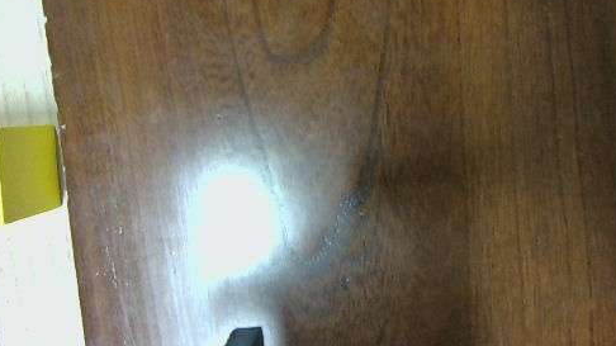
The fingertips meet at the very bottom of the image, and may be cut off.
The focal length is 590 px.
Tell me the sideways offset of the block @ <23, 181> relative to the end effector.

Best guess: 21.2 centimeters left.

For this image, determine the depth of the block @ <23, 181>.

Roughly 31.4 centimeters from the viewpoint.

